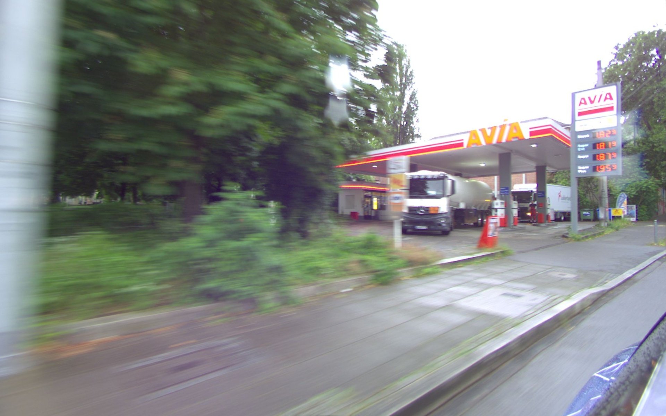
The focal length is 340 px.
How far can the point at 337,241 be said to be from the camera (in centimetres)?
825

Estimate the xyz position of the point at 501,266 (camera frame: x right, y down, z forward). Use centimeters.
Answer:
(398, 138, 794)

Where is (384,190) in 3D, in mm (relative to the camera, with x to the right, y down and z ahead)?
(5439, -1237, 33717)

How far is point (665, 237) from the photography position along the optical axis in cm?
1562

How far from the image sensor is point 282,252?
279 inches

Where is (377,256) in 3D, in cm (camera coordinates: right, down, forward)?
(99, 102, 700)

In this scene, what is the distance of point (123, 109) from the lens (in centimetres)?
571

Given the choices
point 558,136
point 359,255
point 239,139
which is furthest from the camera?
point 558,136

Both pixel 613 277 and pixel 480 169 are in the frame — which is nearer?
pixel 613 277

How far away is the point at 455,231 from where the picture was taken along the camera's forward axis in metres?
18.5

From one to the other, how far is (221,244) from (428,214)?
43.4 feet

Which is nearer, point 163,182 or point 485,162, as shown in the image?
point 163,182

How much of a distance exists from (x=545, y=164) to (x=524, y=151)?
569 centimetres

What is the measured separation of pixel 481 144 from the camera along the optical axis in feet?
64.1

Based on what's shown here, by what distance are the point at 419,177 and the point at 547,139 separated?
26.7ft

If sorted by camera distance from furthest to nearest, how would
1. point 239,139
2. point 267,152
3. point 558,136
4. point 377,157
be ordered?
point 377,157 > point 558,136 > point 239,139 > point 267,152

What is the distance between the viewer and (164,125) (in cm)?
594

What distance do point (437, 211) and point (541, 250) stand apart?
17.7 ft

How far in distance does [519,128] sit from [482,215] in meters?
7.65

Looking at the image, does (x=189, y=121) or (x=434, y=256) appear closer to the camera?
(x=189, y=121)

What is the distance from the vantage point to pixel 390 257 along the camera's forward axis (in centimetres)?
716

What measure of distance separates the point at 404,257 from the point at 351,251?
1.09 m

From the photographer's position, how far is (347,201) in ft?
104
